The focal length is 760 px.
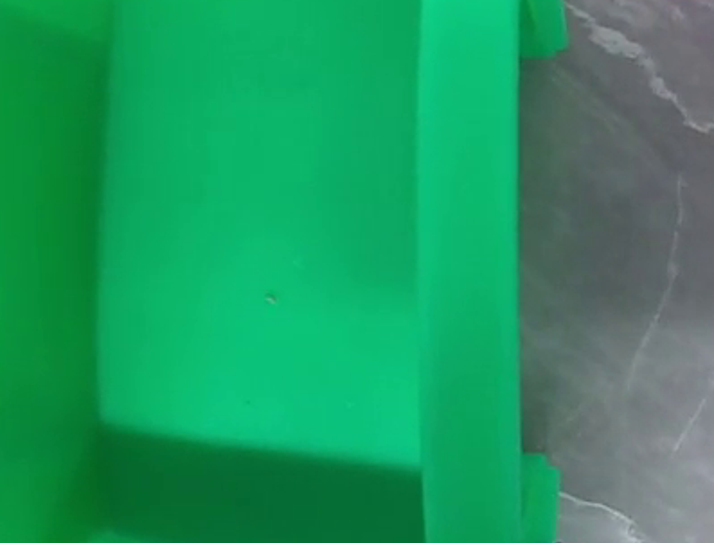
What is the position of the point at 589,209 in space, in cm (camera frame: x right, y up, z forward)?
(4.6, 1.2, 14.6)

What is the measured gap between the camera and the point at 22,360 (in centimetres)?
15.4

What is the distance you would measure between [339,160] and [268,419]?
0.058 m

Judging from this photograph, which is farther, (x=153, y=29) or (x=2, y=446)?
(x=153, y=29)

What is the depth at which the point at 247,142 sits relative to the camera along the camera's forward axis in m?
0.164

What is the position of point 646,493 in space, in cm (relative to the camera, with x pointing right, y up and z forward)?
(5.9, -4.7, 14.5)

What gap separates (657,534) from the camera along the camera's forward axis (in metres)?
0.144

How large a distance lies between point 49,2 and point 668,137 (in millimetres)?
138

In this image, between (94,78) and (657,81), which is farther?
(94,78)

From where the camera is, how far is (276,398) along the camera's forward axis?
16.4 centimetres

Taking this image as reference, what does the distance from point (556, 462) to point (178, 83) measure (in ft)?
0.388

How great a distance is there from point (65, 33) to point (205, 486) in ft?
0.356

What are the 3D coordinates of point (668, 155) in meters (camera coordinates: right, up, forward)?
(0.062, 0.023, 0.141)

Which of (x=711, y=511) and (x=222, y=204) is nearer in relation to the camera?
(x=711, y=511)

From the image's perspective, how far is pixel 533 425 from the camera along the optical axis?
5.96 inches

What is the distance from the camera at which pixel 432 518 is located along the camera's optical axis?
3.06 inches

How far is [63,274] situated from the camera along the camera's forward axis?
0.167 meters

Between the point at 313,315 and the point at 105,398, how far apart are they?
0.061 meters

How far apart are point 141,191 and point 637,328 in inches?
4.50

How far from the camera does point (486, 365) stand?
76mm

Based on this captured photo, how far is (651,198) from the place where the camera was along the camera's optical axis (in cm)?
14.2
